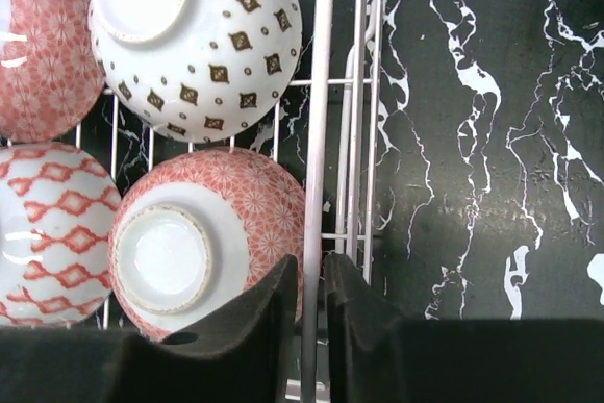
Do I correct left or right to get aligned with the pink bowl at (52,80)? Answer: Left
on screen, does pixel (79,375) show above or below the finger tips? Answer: Below
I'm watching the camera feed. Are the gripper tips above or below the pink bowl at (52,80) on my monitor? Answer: Below
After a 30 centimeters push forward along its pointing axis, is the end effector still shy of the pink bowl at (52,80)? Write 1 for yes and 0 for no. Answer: 0
